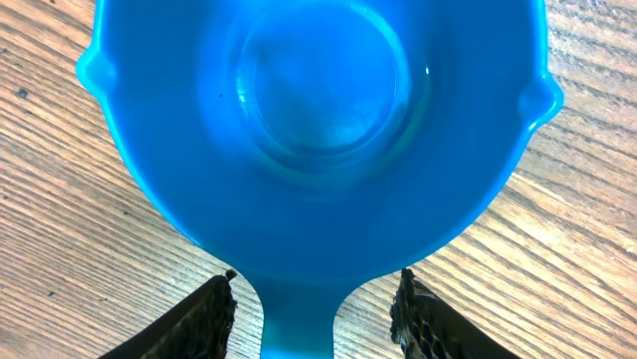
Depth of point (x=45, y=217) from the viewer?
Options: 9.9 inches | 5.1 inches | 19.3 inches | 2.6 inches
5.1 inches
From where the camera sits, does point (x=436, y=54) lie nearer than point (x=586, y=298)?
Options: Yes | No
Yes
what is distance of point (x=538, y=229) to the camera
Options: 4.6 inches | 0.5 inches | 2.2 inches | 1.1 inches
4.6 inches
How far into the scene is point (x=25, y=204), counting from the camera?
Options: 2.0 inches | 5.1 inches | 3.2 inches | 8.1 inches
5.1 inches
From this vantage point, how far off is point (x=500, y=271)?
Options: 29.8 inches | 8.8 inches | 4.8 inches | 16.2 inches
4.8 inches
